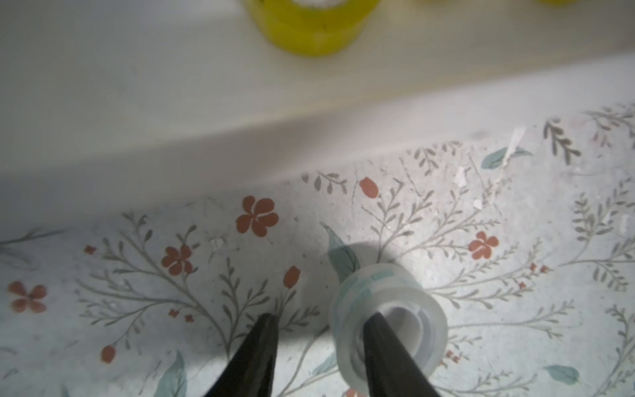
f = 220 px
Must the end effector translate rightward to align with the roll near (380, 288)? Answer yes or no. yes
